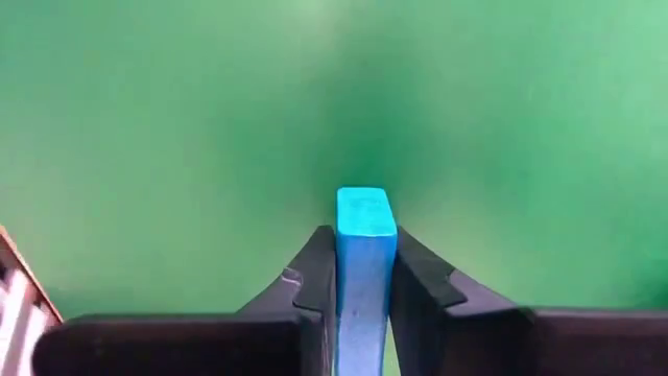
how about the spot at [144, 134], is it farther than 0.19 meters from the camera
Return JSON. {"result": false}
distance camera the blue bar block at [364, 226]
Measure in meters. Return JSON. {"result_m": 0.088}
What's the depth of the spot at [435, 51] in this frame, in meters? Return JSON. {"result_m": 0.098}
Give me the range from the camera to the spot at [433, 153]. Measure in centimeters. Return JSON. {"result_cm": 10.8}
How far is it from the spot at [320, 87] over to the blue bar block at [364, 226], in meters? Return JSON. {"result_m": 0.046}
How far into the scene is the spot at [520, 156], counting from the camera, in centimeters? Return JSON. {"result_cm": 10.6}
